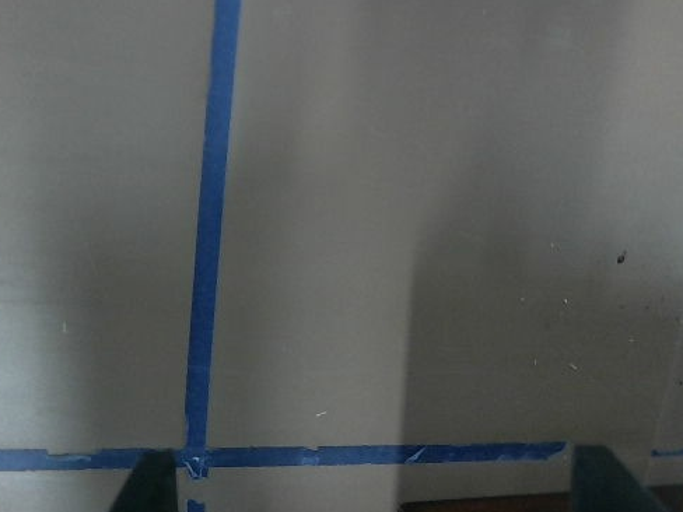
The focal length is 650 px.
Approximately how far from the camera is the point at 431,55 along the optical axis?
27.2cm

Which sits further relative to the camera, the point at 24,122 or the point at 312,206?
the point at 312,206

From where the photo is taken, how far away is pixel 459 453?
32.5 cm

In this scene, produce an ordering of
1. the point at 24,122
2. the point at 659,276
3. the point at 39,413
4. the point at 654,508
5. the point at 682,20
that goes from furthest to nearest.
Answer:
the point at 659,276 → the point at 682,20 → the point at 39,413 → the point at 24,122 → the point at 654,508

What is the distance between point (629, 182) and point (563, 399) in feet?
0.364

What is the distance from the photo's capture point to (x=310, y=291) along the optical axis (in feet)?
0.937

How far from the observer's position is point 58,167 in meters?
0.249

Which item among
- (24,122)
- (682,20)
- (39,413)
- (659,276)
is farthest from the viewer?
(659,276)

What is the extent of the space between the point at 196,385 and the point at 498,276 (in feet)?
0.479

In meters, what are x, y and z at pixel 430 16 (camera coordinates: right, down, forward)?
(0.037, -0.100, 0.268)

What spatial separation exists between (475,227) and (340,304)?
2.77 inches

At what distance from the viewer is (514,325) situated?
0.314 m

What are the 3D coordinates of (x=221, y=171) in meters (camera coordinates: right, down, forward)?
(-0.049, -0.035, 0.264)

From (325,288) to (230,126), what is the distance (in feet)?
0.268

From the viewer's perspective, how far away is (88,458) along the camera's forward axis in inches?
11.06

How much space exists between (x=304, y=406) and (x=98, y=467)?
0.307ft

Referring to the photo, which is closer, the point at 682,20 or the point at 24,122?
the point at 24,122

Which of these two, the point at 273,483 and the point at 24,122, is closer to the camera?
the point at 24,122

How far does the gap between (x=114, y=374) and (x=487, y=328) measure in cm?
17.0

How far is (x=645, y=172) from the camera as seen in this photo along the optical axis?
0.310 meters

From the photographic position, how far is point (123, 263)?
26.4 centimetres

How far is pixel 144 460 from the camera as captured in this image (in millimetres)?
140

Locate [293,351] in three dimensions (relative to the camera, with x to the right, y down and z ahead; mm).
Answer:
(-22, 43, 291)
